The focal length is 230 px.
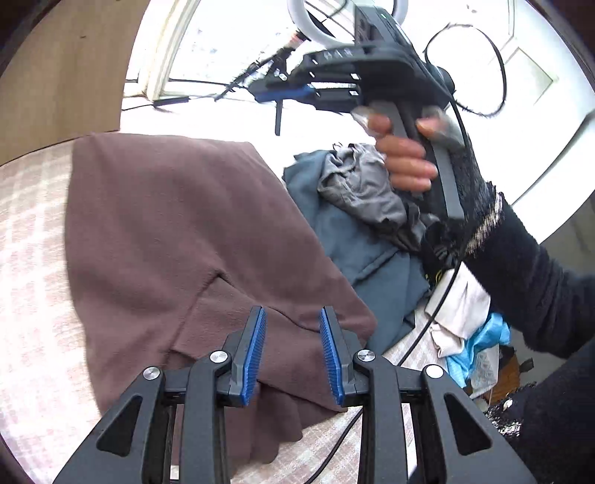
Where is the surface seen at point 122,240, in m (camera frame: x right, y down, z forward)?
(-0.125, -0.008, 0.133)

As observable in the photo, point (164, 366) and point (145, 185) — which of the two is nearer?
point (164, 366)

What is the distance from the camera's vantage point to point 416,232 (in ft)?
1.039

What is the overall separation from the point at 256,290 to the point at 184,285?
6.0 cm

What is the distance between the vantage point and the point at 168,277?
138 millimetres

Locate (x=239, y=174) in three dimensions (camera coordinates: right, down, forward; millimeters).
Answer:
(-50, -71, 198)

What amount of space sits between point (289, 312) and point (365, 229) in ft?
0.585

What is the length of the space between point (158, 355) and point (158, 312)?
0.028 metres

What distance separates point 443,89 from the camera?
0.115 m

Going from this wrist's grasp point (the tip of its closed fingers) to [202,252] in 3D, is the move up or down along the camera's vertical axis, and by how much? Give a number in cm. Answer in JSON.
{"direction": "up", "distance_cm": 3.4}

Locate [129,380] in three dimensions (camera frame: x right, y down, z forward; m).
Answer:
(-0.096, 0.075, 0.092)

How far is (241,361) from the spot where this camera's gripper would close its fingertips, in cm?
6.0

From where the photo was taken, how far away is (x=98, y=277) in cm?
11.4

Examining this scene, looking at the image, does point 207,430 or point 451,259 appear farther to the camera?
point 451,259

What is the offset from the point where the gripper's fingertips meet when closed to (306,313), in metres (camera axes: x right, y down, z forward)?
(0.012, 0.019, 0.065)

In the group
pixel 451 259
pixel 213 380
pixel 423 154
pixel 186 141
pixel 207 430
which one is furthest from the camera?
pixel 451 259

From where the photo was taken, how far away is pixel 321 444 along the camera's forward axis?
147 mm

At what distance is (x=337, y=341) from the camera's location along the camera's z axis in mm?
85

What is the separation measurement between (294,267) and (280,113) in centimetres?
34.5

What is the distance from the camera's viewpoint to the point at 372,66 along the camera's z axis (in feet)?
0.401

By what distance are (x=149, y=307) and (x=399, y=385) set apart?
0.142 m

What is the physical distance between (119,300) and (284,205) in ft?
0.538

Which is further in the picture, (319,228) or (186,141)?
(319,228)

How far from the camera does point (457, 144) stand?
0.130 m

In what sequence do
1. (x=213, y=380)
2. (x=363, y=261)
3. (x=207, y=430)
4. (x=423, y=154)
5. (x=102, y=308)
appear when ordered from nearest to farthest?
1. (x=207, y=430)
2. (x=213, y=380)
3. (x=102, y=308)
4. (x=423, y=154)
5. (x=363, y=261)

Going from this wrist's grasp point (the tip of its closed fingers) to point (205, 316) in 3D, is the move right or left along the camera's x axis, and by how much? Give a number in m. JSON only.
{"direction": "left", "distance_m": 0.059}

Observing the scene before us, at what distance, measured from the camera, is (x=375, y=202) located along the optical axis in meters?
0.305
